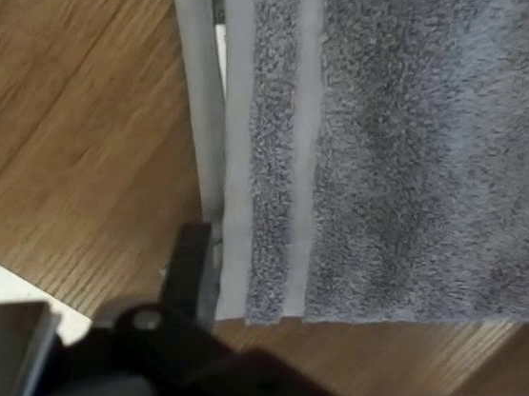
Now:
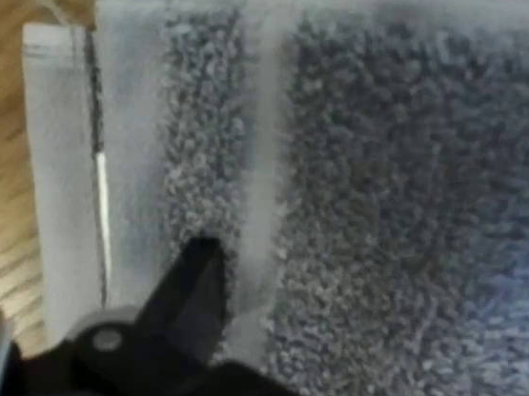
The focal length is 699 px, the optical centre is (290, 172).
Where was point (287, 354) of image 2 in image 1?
on the gripper
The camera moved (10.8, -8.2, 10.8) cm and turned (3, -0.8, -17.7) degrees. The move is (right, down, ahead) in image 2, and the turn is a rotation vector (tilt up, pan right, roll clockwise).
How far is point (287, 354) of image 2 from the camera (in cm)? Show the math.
Same point in image 1: it moves with the camera, so can't triangulate
Estimated depth ≈ 9.7 cm
